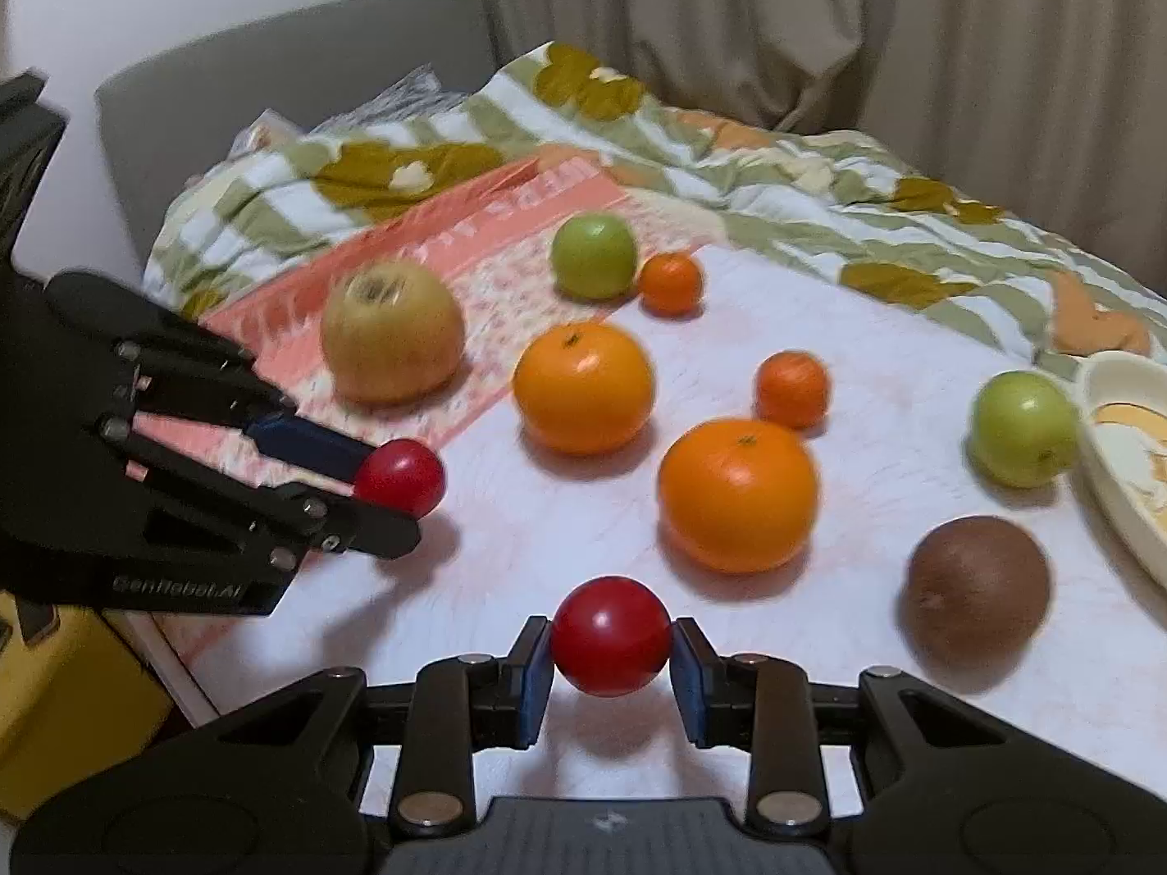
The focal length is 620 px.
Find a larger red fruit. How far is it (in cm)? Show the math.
Position in the image: (609, 631)
Edge pixels: (568, 679), (653, 594)
Size in pixels = √((653 - 568)² + (679 - 594)²) = 120 px
Actual size ≈ 2.8 cm
Distance = focal length × actual size / size in pixels = 620 × 2.8 / 120 = 14.5 cm
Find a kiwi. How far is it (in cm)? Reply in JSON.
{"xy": [974, 602], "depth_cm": 16.8}
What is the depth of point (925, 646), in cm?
19.1
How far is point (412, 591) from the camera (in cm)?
21.3
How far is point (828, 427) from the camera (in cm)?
26.9
